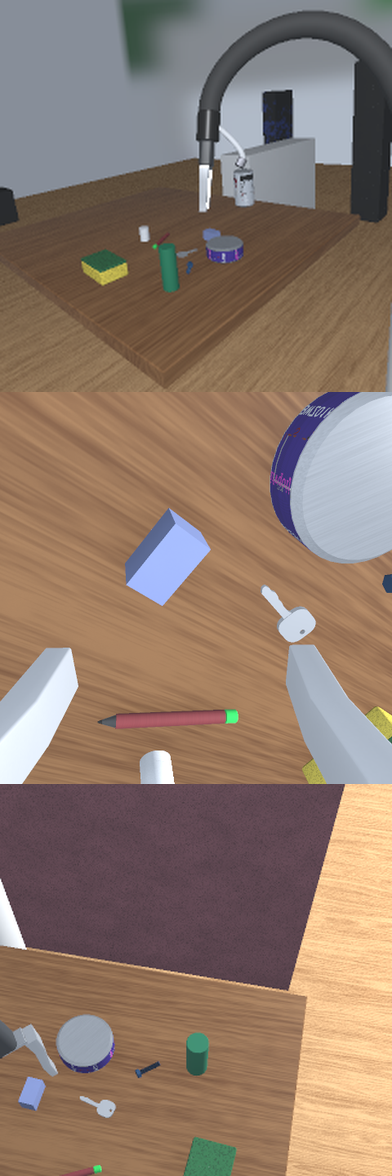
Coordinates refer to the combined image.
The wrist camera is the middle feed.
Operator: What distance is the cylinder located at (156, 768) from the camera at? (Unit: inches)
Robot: about 10.5 in
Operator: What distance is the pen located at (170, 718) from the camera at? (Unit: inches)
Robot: about 10.0 in
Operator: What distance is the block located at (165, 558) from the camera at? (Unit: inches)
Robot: about 6.8 in
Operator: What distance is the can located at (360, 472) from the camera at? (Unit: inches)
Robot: about 6.3 in
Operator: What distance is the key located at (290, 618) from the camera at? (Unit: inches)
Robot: about 9.3 in
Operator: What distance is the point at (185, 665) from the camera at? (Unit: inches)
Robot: about 9.6 in
